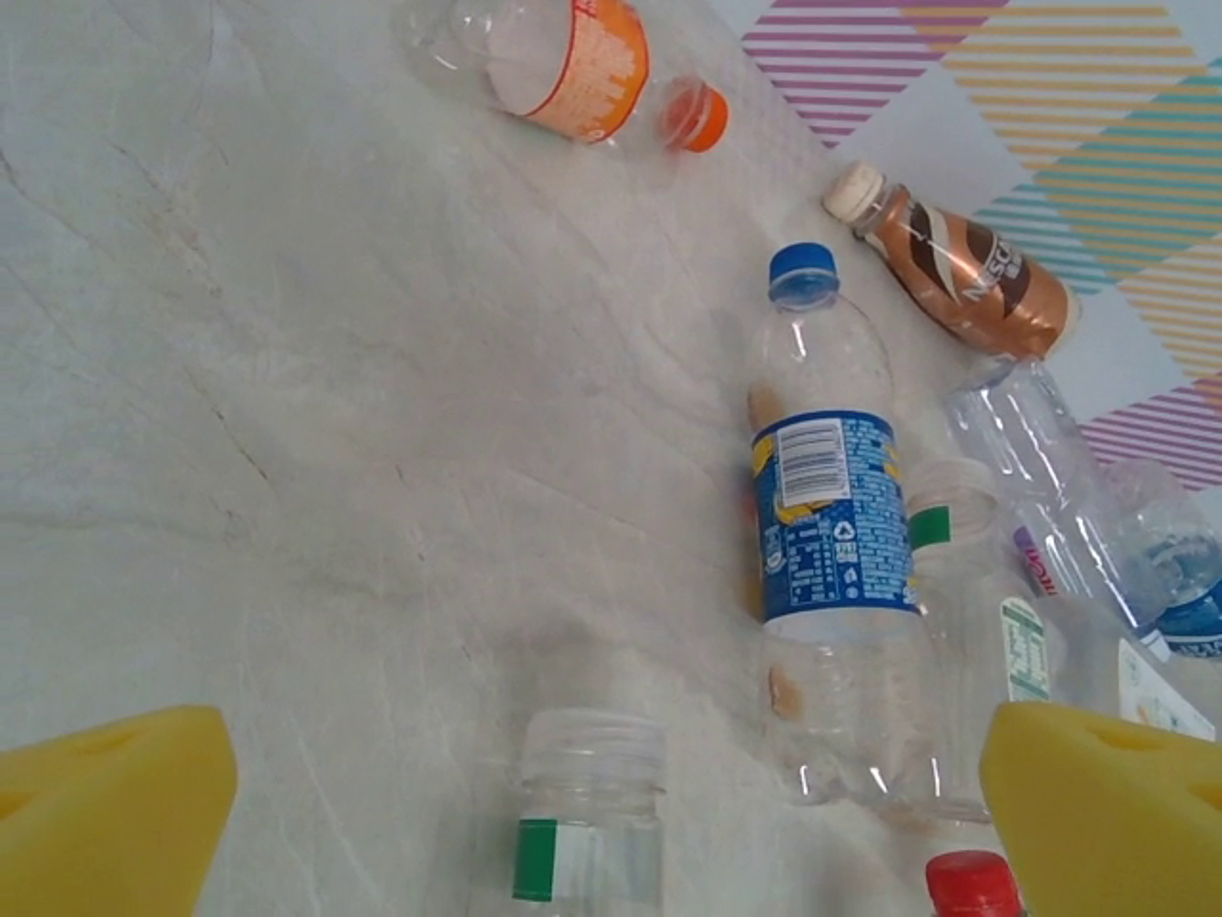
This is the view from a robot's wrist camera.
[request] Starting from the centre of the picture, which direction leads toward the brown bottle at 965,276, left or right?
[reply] right
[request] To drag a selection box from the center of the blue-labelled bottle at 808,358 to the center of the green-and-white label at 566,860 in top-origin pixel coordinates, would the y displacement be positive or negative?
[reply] positive
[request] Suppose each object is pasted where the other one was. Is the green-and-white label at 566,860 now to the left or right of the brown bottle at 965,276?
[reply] right
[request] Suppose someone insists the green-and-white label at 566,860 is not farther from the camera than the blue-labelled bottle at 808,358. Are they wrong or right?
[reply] right
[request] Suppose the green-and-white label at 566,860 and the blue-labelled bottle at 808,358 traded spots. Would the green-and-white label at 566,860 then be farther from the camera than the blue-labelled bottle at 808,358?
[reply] yes
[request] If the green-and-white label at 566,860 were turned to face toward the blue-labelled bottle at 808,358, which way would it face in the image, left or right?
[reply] right
